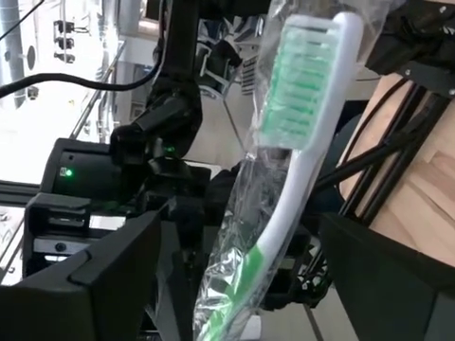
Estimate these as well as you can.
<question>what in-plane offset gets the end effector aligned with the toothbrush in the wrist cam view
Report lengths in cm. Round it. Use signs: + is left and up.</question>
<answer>-2, 5</answer>
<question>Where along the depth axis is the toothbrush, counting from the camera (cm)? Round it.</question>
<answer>8</answer>
